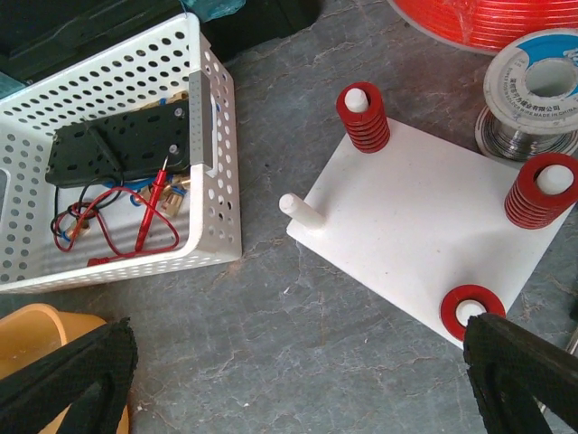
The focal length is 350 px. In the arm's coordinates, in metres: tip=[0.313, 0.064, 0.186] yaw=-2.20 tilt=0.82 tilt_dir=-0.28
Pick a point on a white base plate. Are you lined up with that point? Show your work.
White base plate: pixel (418, 226)
Going straight down, the gripper lands at: (378, 326)
Error right in the image ~ 0.036 m
Error up in the image ~ 0.067 m
Image right, in the arm's axes = (cos(yaw), sin(yaw)) = (cos(-2.20), sin(-2.20)) = (-0.589, -0.808)
Image up, in the arm's axes = (-sin(yaw), cos(yaw)) = (0.808, -0.589)
Move = error right * image right + error up * image up = 0.036 * (-0.589, -0.808) + 0.067 * (0.808, -0.589) = (0.033, -0.069) m
New position = tip + move = (0.313, 0.064) + (0.033, -0.069) = (0.346, -0.005) m
Distance to move = sqrt(0.033**2 + (-0.069)**2) = 0.076 m
Lined up (within 0.02 m)? 0.076 >= 0.02, so no
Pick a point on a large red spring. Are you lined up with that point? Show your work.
Large red spring: pixel (366, 126)
Going straight down, the gripper lands at: (378, 326)
Error right in the image ~ 0.009 m (measured parallel to the ground, though from here the point appears left of the landing spot)
Error up in the image ~ 0.128 m
Image right, in the arm's axes = (cos(yaw), sin(yaw)) = (cos(-2.20), sin(-2.20)) = (-0.589, -0.808)
Image up, in the arm's axes = (-sin(yaw), cos(yaw)) = (0.808, -0.589)
Move = error right * image right + error up * image up = 0.009 * (-0.589, -0.808) + 0.128 * (0.808, -0.589) = (0.098, -0.083) m
New position = tip + move = (0.313, 0.064) + (0.098, -0.083) = (0.411, -0.019) m
Distance to move = sqrt(0.098**2 + (-0.083)**2) = 0.128 m
Lined up (within 0.02 m)? 0.128 >= 0.02, so no
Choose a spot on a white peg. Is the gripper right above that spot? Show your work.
White peg: pixel (554, 180)
Going straight down, the gripper lands at: (378, 326)
Error right in the image ~ 0.101 m
Error up in the image ~ 0.070 m
Image right, in the arm's axes = (cos(yaw), sin(yaw)) = (cos(-2.20), sin(-2.20)) = (-0.589, -0.808)
Image up, in the arm's axes = (-sin(yaw), cos(yaw)) = (0.808, -0.589)
Move = error right * image right + error up * image up = 0.101 * (-0.589, -0.808) + 0.070 * (0.808, -0.589) = (-0.003, -0.123) m
New position = tip + move = (0.313, 0.064) + (-0.003, -0.123) = (0.310, -0.059) m
Distance to move = sqrt((-0.003)**2 + (-0.123)**2) = 0.123 m
Lined up (within 0.02 m)? 0.123 >= 0.02, so no
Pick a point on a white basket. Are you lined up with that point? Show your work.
White basket: pixel (147, 68)
Going straight down, the gripper lands at: (378, 326)
Error right in the image ~ -0.192 m
Error up in the image ~ 0.236 m
Image right, in the arm's axes = (cos(yaw), sin(yaw)) = (cos(-2.20), sin(-2.20)) = (-0.589, -0.808)
Image up, in the arm's axes = (-sin(yaw), cos(yaw)) = (0.808, -0.589)
Move = error right * image right + error up * image up = -0.192 * (-0.589, -0.808) + 0.236 * (0.808, -0.589) = (0.304, 0.016) m
New position = tip + move = (0.313, 0.064) + (0.304, 0.016) = (0.617, 0.080) m
Distance to move = sqrt(0.304**2 + 0.016**2) = 0.304 m
Lined up (within 0.02 m)? 0.304 >= 0.02, so no
